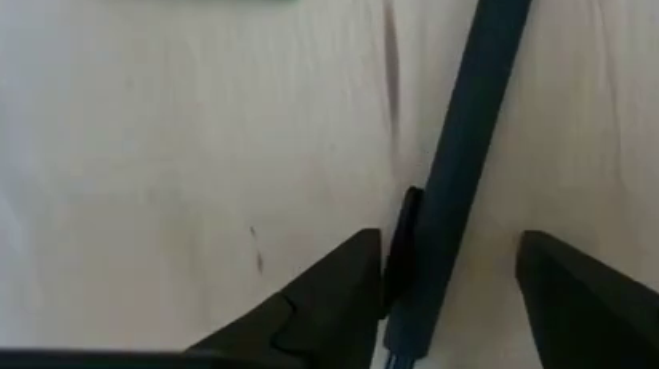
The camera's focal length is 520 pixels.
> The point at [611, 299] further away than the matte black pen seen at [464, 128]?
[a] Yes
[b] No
b
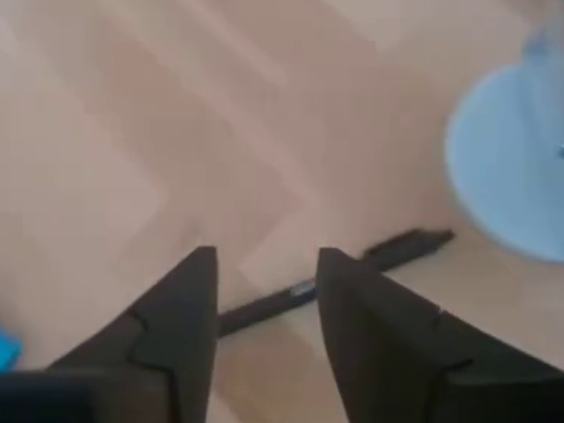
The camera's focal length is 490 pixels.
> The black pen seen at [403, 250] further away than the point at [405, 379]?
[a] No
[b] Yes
b
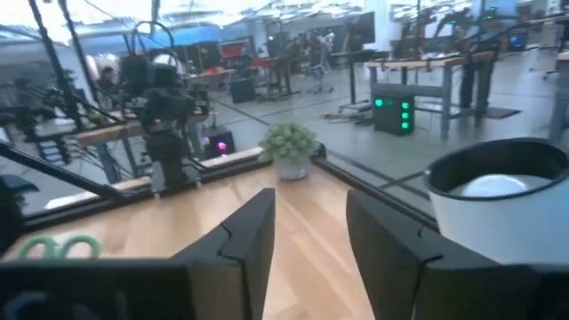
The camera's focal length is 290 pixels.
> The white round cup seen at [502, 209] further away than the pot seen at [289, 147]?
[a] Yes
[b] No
b
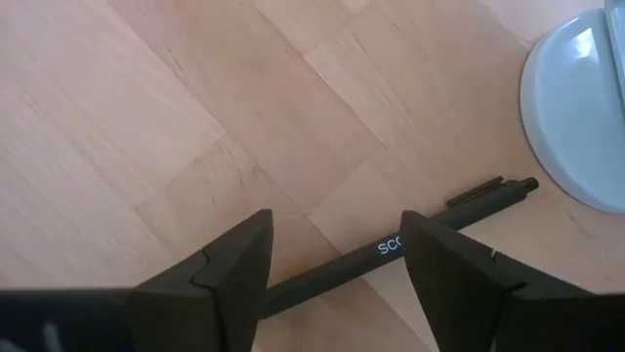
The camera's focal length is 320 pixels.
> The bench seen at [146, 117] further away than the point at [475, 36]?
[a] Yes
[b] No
b
